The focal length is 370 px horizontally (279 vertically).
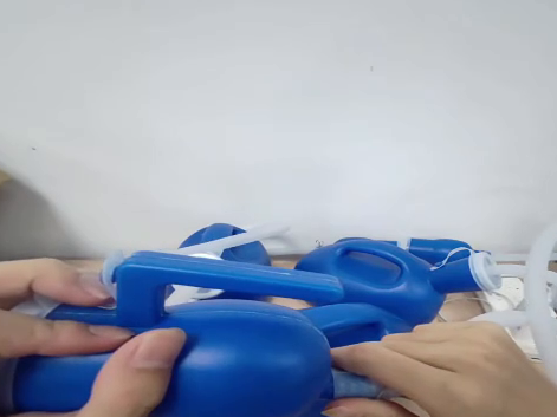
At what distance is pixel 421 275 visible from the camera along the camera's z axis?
0.420 metres

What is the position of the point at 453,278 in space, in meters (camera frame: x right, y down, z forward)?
(0.217, 0.112, 0.423)

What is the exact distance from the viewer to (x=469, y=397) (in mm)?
120

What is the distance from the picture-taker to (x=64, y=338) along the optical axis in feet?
0.357

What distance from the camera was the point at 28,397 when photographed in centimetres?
11.6

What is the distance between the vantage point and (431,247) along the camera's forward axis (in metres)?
0.587

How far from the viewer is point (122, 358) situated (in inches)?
4.10

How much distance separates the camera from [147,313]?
4.97 inches

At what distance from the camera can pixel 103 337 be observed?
0.113 meters

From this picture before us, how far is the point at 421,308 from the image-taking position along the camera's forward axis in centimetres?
41.4
